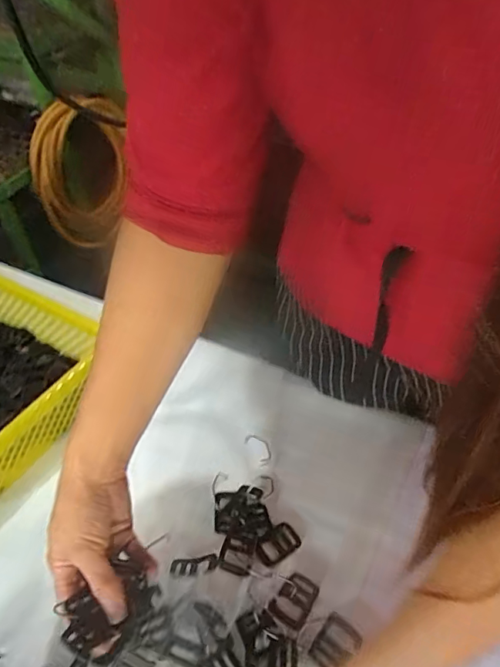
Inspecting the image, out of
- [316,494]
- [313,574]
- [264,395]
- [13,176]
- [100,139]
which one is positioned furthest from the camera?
[100,139]

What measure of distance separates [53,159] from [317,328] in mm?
1133

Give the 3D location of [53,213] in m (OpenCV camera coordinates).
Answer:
(-0.558, -0.337, 1.427)

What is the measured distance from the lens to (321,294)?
17.17 inches

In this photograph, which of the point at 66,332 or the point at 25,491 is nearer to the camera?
the point at 25,491

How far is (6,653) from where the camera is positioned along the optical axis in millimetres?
407

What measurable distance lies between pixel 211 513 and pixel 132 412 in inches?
6.99

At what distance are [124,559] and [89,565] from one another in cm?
5.8

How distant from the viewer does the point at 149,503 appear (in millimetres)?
498

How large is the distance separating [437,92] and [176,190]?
0.552ft

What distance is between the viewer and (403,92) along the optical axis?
0.229m

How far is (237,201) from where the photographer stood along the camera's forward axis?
346 millimetres

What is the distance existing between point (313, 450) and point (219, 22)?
0.416 m

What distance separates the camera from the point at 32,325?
0.660 meters

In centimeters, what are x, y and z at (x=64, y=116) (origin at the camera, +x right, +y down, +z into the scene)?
(-48.7, -56.3, 133.9)

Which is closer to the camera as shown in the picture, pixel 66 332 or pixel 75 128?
pixel 66 332

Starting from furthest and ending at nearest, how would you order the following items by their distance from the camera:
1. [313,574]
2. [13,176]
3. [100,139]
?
[100,139] → [13,176] → [313,574]

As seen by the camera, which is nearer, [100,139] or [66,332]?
[66,332]

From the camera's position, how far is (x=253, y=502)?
1.612 feet

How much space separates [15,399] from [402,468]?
18.11 inches

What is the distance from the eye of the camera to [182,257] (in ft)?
1.215

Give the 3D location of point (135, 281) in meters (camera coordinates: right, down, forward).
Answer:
(-0.083, -0.037, 0.362)

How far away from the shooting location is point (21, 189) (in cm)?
142.9
